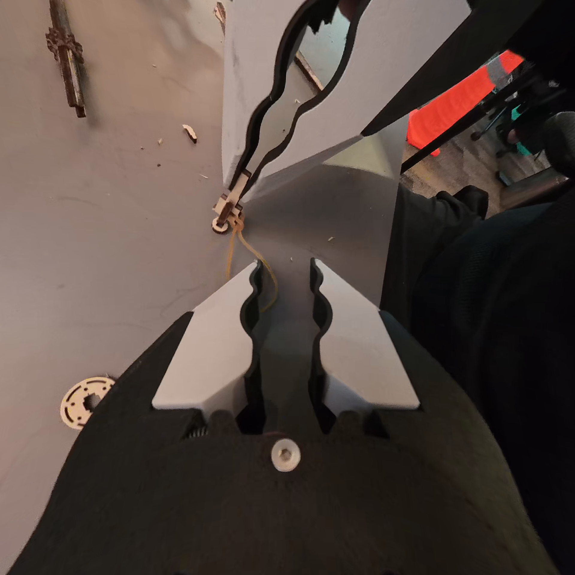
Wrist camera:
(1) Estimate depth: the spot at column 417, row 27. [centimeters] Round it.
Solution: Somewhere near 7cm.
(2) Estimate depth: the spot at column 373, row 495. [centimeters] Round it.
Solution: Somewhere near 4cm.
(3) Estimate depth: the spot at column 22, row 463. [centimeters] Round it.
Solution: Somewhere near 9cm.
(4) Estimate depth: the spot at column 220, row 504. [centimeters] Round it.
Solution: Somewhere near 4cm.
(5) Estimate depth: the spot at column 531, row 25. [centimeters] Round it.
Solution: Somewhere near 15cm.
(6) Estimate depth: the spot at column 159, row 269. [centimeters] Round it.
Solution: Somewhere near 13cm.
